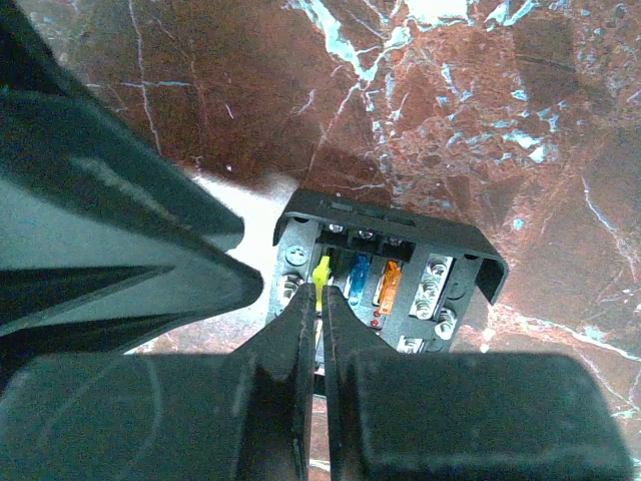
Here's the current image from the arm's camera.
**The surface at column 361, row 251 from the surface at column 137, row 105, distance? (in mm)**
109 millimeters

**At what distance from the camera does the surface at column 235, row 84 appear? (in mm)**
155 millimeters

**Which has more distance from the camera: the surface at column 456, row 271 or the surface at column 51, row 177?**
The surface at column 456, row 271

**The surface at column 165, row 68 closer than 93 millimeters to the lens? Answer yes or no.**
No

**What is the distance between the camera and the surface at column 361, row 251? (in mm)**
146 millimeters

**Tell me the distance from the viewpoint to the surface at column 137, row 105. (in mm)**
161 millimeters

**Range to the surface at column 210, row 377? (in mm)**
33 millimeters

